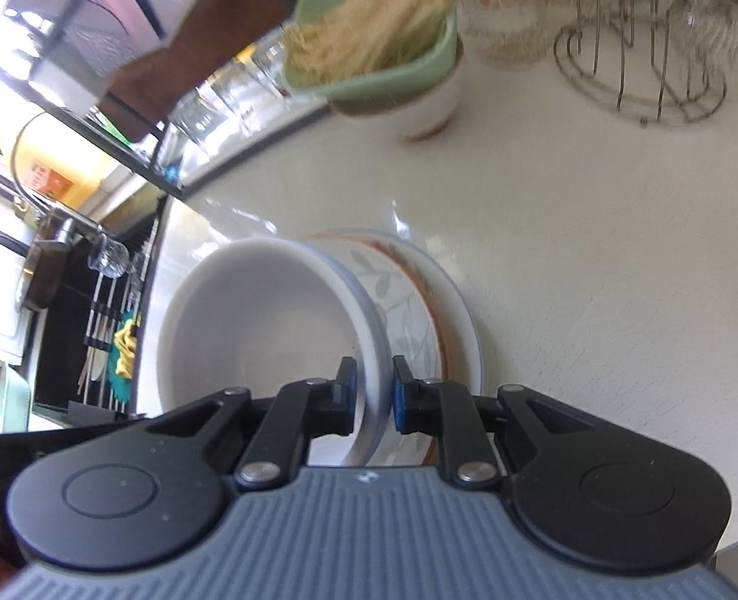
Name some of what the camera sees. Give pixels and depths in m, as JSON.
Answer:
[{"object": "sink", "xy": [80, 288], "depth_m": 0.794}, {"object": "patterned plate", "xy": [413, 297], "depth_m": 0.192}, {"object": "white bowl", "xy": [263, 328], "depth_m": 0.174}]

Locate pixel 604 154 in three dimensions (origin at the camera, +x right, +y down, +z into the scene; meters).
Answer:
(0.168, -0.100, 0.206)

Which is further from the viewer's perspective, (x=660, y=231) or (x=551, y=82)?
(x=551, y=82)

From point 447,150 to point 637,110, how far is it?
0.537 ft

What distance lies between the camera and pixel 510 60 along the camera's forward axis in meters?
0.261

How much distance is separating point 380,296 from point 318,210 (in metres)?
0.135

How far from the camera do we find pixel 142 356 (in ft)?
1.262

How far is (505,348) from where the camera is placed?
0.206m

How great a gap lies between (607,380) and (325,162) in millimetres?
297

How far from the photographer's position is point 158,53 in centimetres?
29.7

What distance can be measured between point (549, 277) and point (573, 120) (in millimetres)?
131

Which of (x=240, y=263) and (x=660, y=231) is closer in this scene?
(x=240, y=263)

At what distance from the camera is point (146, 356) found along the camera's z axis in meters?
0.379

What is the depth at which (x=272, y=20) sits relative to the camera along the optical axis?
11.84 inches

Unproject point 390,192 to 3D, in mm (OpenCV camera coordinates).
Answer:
(17, -85, 282)

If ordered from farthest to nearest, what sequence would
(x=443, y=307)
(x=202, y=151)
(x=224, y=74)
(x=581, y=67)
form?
(x=202, y=151)
(x=224, y=74)
(x=581, y=67)
(x=443, y=307)

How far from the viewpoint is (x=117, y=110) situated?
1.169 ft

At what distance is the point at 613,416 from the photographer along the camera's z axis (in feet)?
0.534
